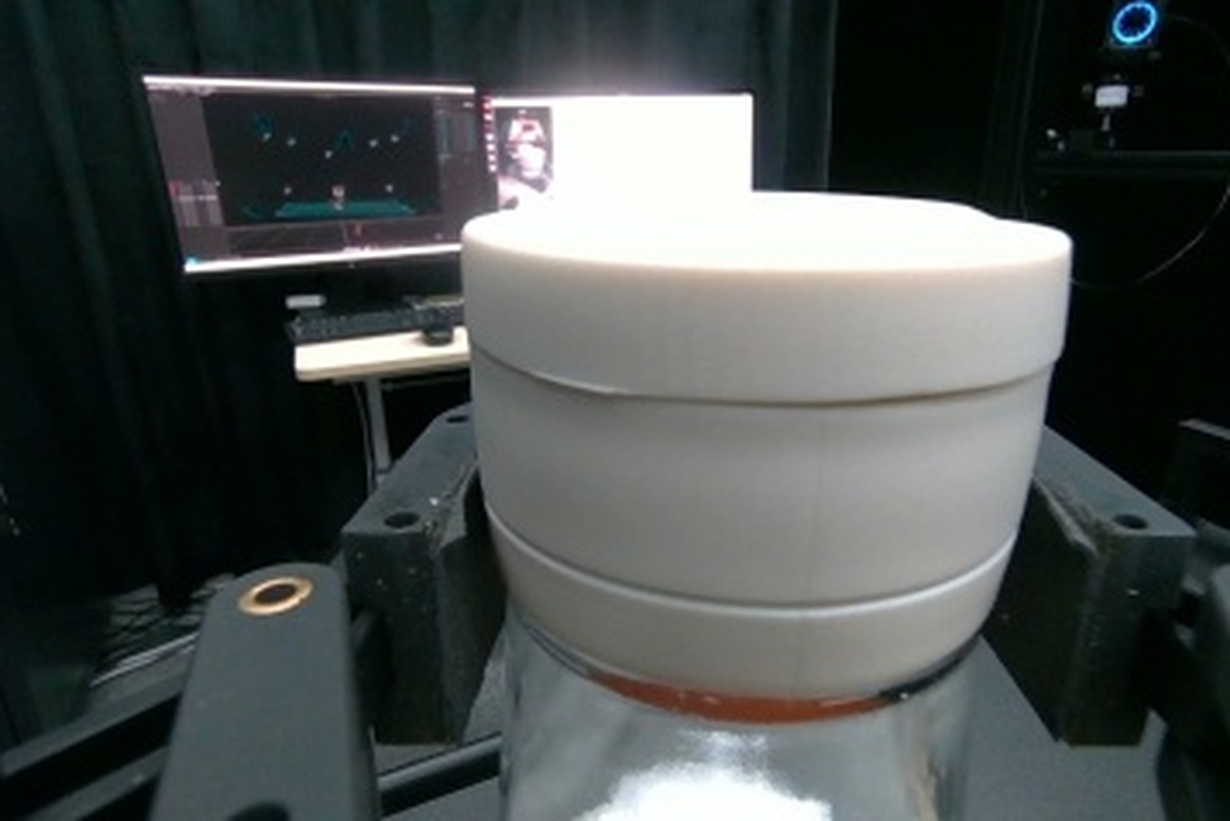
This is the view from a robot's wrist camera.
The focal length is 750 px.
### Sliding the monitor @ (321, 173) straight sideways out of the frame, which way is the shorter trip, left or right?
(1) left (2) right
1

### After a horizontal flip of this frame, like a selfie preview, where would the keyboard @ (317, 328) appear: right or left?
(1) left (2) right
2

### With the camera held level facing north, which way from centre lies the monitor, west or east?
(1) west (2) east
1

